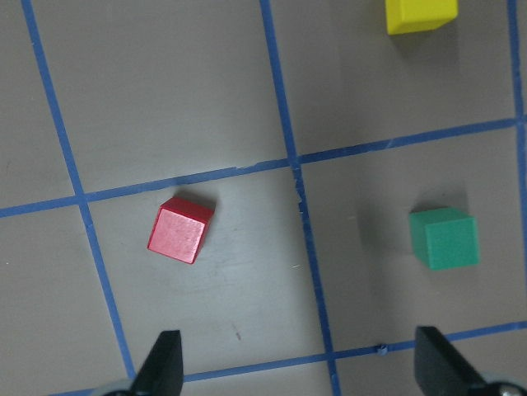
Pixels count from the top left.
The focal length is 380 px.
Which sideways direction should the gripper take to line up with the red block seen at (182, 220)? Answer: left
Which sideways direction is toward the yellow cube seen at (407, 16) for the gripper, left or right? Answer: right
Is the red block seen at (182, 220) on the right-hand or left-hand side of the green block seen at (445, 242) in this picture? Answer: left
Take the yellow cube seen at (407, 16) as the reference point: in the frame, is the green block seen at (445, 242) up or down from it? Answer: down
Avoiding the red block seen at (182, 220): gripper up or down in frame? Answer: down
